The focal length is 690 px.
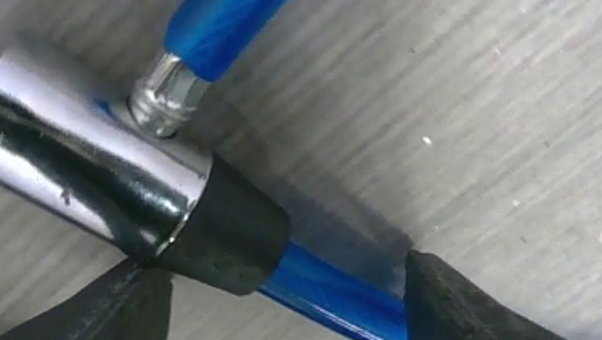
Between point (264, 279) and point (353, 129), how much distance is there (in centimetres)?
3.5

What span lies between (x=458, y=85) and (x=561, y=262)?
0.170ft

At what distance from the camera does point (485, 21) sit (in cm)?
13.0

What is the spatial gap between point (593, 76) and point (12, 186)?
0.111 metres

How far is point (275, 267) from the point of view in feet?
0.446

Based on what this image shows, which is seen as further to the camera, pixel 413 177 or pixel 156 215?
pixel 413 177

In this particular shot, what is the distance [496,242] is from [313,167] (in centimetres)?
4.6

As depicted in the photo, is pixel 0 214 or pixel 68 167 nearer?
pixel 68 167

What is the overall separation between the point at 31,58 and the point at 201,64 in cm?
2.9

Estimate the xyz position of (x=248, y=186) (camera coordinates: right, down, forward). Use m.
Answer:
(-0.010, 0.003, 0.133)

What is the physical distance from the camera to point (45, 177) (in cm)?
11.6

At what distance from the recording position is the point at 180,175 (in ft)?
0.401

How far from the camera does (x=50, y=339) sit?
0.303 feet

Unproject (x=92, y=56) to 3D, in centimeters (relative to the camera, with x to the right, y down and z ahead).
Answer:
(-3.9, -2.1, 12.8)

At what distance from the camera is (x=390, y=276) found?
0.513 feet

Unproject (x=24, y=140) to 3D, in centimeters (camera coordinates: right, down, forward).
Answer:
(-4.5, -0.5, 11.4)

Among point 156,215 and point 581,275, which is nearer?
point 156,215

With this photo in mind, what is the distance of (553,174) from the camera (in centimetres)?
14.6

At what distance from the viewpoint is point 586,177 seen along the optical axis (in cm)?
14.7

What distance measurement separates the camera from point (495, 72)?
0.442 ft
